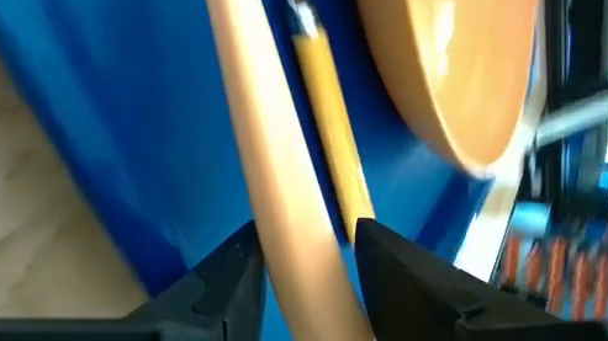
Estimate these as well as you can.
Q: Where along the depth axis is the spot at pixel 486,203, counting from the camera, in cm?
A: 38.5 cm
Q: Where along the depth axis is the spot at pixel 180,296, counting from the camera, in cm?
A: 6.3 cm
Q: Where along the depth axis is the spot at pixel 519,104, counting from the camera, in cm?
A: 27.0 cm
